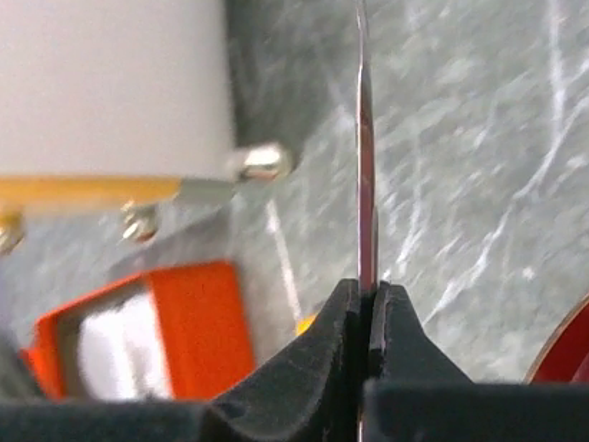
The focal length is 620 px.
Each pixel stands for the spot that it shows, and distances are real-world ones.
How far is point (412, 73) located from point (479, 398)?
0.295 m

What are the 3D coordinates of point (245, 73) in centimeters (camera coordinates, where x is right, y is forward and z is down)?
(-3.0, 41.2, -9.5)

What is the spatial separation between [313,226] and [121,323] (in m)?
0.207

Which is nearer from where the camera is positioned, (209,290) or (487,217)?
(487,217)

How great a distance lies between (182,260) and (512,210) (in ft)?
0.923

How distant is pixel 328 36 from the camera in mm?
353

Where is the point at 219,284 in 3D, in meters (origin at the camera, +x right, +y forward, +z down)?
(-0.047, 0.423, 0.042)

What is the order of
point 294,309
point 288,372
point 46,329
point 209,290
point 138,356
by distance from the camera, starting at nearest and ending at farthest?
point 288,372
point 294,309
point 209,290
point 138,356
point 46,329

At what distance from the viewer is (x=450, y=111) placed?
293 mm

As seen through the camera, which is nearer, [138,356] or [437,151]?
[437,151]

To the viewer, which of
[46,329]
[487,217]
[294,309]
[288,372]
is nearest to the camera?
[288,372]

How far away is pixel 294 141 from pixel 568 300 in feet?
0.628

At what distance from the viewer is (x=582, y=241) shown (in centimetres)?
24.6

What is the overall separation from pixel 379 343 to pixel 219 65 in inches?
10.78

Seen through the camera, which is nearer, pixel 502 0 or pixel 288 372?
pixel 288 372

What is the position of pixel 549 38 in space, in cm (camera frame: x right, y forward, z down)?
(10.9, 25.2, -7.9)

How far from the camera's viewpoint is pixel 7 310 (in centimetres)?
77.2

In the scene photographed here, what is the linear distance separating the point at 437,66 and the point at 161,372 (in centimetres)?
32.0

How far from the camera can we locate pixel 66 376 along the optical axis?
544 millimetres

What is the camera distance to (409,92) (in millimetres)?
312

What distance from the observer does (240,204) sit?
427mm

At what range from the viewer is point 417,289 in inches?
12.43

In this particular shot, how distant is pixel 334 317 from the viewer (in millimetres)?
114
